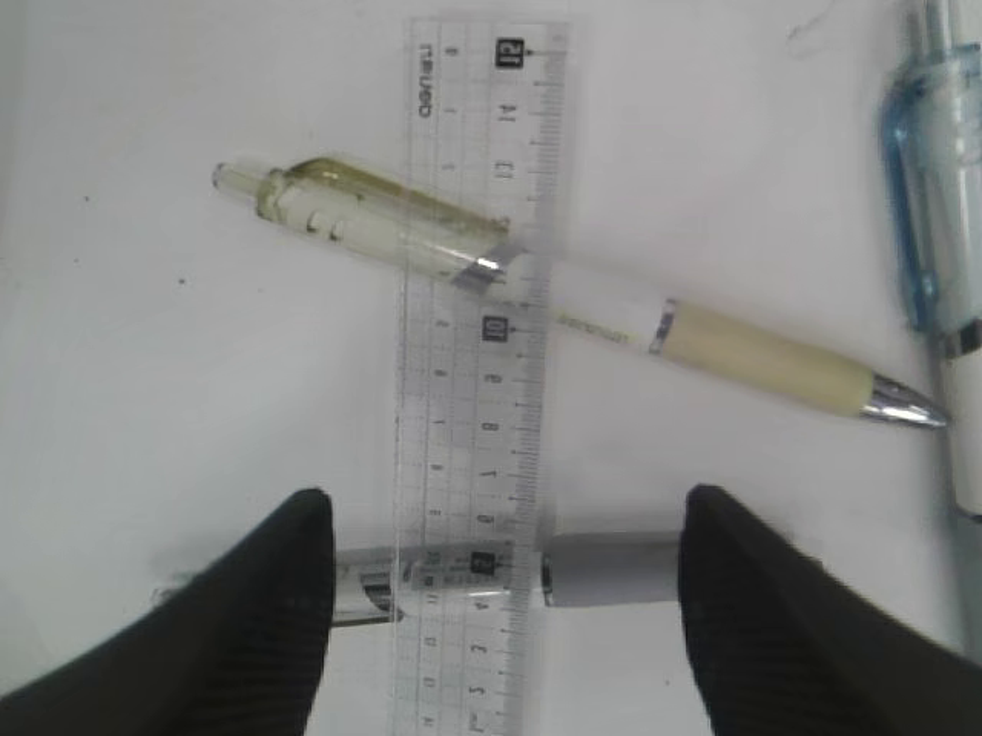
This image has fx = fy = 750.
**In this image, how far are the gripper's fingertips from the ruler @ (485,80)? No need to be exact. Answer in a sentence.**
Distance from the claw tips to the ruler is estimated at 9 cm.

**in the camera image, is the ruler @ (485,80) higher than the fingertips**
Yes.

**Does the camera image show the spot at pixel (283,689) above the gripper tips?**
No.

